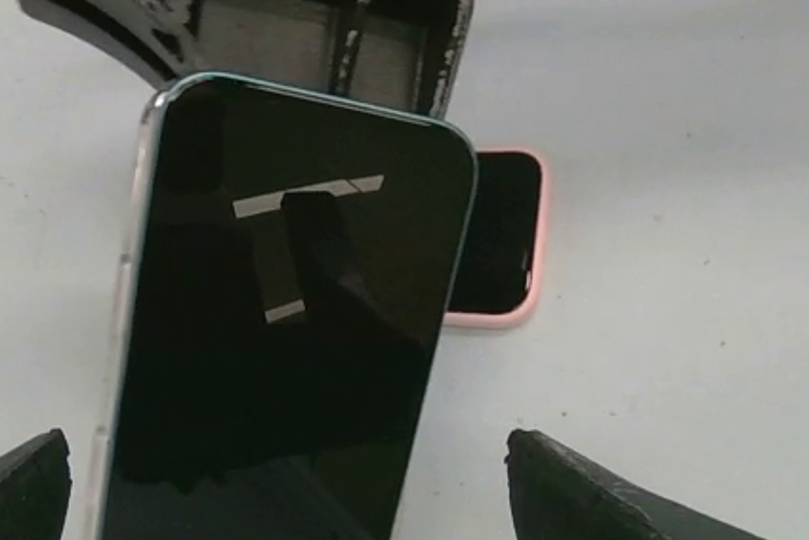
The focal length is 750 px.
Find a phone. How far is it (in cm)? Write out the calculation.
Pixel: (287, 266)
Edges: (113, 375), (415, 430)
Size in the image = √((415 − 113)² + (430 − 375)²) = 307 px
Physical size ≈ 6.9 cm
Depth = focal length × physical size ÷ size in the image = 750 × 6.9 ÷ 307 = 16.9 cm
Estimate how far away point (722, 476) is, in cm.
25.0
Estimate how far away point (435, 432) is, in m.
0.293
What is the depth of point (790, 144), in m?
0.270
